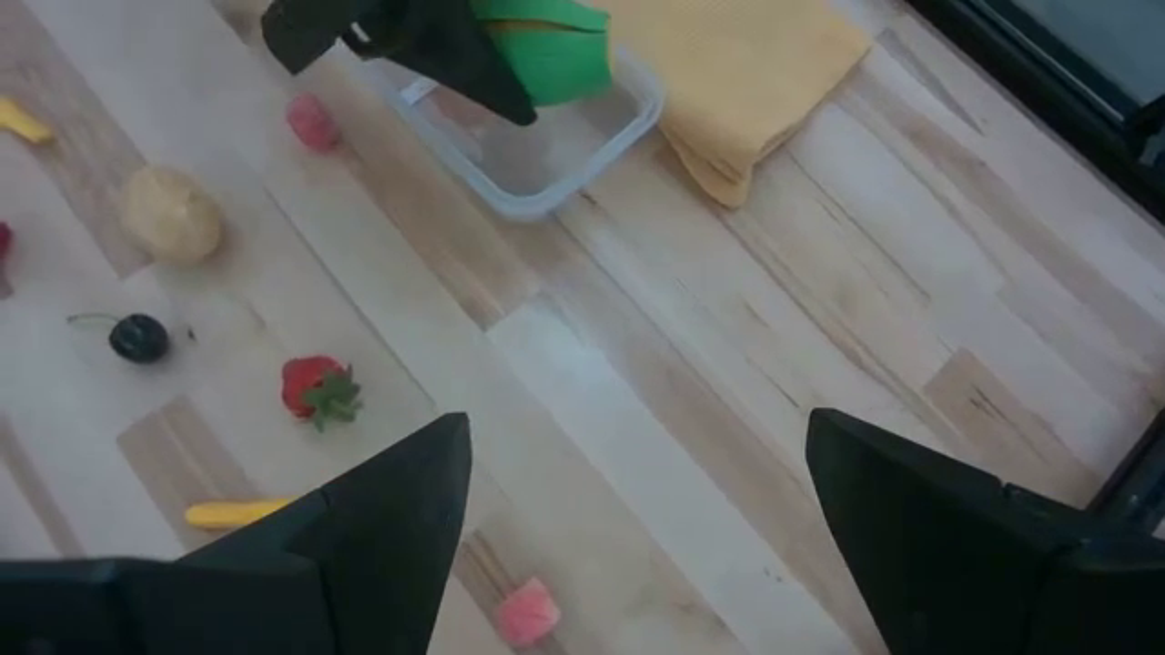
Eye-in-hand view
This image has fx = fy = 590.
Question: Compare the depth of the leafy red strawberry at (321,392) and the pink fruit at (314,126); which is closer to the camera? Use a full sentence.
Answer: When the leafy red strawberry at (321,392) and the pink fruit at (314,126) are compared by distance to the camera, the closer is the leafy red strawberry.

Question: Before the grasp: does the leafy red strawberry at (321,392) fit within a 2 centimeters grip aperture?
Answer: no

